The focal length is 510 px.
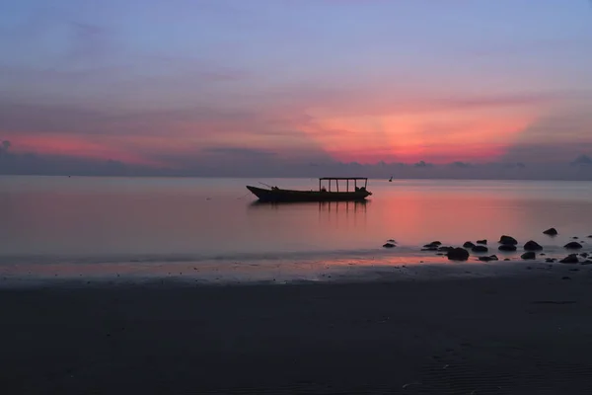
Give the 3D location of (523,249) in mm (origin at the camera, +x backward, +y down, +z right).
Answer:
(-25297, 2572, 11291)

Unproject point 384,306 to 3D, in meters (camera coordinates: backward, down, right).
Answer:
(-11.65, 2.49, 2.02)

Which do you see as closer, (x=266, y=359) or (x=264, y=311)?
(x=266, y=359)

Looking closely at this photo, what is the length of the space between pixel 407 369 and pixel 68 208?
2108 inches

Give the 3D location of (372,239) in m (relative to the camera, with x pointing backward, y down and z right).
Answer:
(-32.59, 2.68, 4.89)

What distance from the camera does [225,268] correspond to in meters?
19.4

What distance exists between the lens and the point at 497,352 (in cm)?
839

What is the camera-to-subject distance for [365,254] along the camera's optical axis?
24.7 metres

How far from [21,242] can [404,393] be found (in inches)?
1080

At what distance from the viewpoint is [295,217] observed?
49219 millimetres

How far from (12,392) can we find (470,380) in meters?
6.20

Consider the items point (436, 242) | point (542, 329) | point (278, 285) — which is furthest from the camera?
point (436, 242)

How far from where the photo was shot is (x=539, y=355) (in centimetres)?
820

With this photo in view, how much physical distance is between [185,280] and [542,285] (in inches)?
407

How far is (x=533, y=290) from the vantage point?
13.6m

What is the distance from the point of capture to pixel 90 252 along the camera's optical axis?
25.0 meters

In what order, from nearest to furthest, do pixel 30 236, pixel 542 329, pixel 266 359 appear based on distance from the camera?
pixel 266 359 < pixel 542 329 < pixel 30 236

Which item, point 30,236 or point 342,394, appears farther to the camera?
point 30,236

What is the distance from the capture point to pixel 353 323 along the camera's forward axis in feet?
33.2

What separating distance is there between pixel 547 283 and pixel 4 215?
1754 inches

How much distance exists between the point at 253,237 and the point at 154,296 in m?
20.2

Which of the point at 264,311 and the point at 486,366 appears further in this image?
the point at 264,311

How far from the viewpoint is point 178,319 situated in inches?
411
